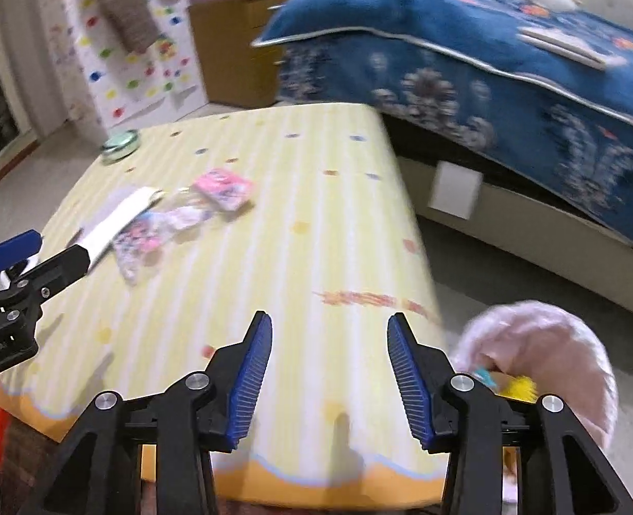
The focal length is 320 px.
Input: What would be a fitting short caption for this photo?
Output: Robot grippers at a bedroom table
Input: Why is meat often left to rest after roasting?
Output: Resting lets the juices settle back into the meat so that fewer run out when it is cut.
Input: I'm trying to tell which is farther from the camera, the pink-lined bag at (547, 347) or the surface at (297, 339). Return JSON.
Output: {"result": "pink-lined bag at (547, 347)"}
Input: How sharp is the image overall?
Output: The image is somewhat soft and blurry, especially around the items on the table.
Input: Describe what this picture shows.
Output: Black robotic grippers with blue ridged pads reach toward a table with a yellow striped cover and a few small items on it, with a blue patterned bed and a pink-lined bin nearby.
